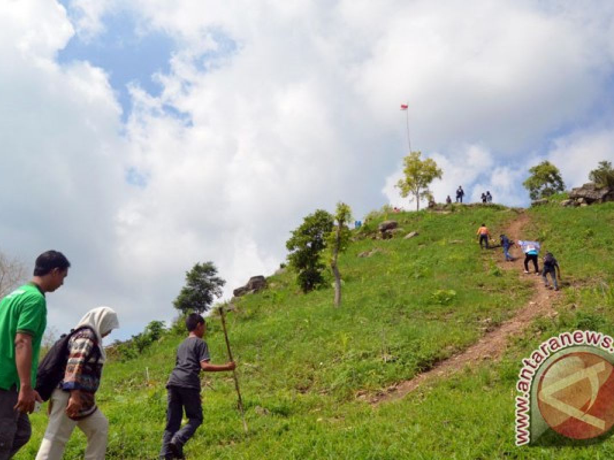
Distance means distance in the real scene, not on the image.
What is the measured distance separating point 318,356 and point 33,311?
1005cm

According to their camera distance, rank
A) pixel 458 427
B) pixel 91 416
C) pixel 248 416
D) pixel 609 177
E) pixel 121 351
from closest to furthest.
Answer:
pixel 91 416 < pixel 458 427 < pixel 248 416 < pixel 121 351 < pixel 609 177

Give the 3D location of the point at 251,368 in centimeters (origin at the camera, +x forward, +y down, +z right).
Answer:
(1437, 436, -174)

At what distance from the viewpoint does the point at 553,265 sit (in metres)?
18.0

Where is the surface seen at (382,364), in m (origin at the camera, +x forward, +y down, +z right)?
(11.66, 3.43, 1.92)

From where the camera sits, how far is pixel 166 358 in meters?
19.9

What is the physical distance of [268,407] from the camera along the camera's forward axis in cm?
941

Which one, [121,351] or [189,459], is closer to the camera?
[189,459]

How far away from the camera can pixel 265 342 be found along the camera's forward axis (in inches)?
670

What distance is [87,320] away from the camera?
5.09m

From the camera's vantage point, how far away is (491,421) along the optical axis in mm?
6560

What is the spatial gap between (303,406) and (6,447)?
631 cm

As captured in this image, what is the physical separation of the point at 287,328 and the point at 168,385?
1126cm

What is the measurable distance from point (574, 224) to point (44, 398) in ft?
108

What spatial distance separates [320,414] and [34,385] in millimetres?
5787

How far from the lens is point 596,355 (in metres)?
4.90

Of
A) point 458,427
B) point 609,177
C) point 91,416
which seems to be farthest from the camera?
point 609,177

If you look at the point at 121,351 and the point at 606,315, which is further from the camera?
the point at 121,351

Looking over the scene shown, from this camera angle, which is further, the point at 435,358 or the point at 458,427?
the point at 435,358

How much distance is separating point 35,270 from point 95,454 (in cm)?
211

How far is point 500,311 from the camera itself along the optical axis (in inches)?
607

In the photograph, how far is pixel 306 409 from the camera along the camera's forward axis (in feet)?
31.3

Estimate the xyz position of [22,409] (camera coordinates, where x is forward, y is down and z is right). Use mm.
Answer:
(4333, 1716, -2716)
